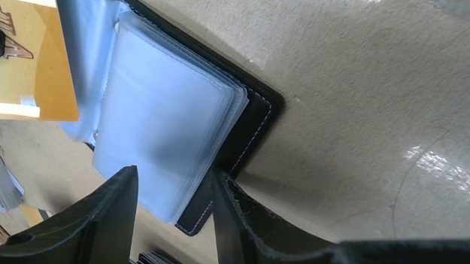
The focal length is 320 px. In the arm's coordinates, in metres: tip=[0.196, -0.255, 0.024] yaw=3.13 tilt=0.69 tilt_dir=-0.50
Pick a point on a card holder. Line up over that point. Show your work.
Card holder: at (178, 113)
Going straight down, the gripper lands at: (180, 171)
Gap right in the image ~ -0.001 m
Gap up in the image ~ 0.030 m
Image right, in the arm's axes = (cos(yaw), sin(yaw)) = (cos(3.13), sin(3.13)) = (-1.000, 0.012)
Image up, in the arm's axes = (-sin(yaw), cos(yaw)) = (-0.012, -1.000)
Move = gap right * image right + gap up * image up = -0.001 * (-1.000, 0.012) + 0.030 * (-0.012, -1.000) = (0.001, -0.030) m
New position = tip + move = (0.196, -0.255) + (0.001, -0.030) = (0.197, -0.285) m
Distance to move = sqrt(0.001**2 + (-0.030)**2) = 0.030 m
Already lined up (within 0.02 m)? 0.030 >= 0.02, so no
